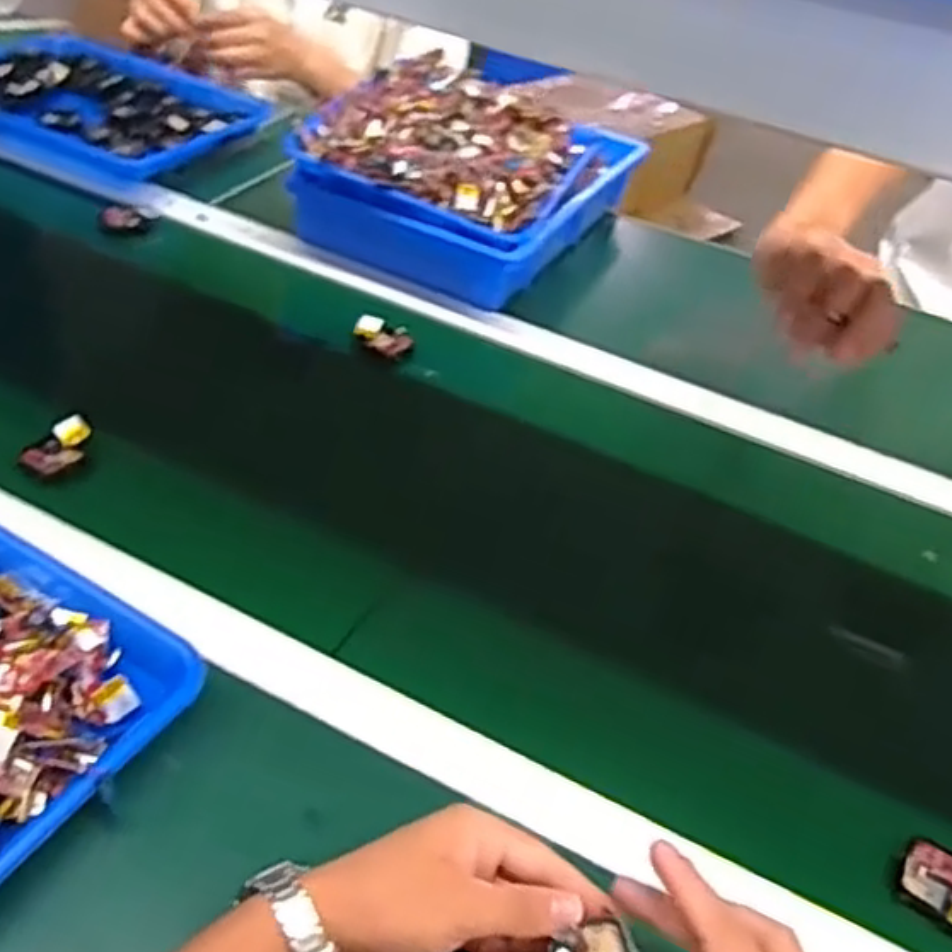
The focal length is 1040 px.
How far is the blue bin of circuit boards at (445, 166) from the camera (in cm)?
105.1
